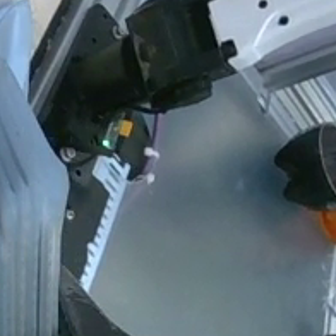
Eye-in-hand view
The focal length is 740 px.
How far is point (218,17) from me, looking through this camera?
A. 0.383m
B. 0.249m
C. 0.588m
C
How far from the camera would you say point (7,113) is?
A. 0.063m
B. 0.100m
B
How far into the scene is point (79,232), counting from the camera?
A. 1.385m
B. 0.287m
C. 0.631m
C
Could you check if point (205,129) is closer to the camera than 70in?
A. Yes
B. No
A
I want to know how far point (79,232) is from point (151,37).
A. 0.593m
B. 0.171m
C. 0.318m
B
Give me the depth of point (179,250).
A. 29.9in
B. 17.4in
A
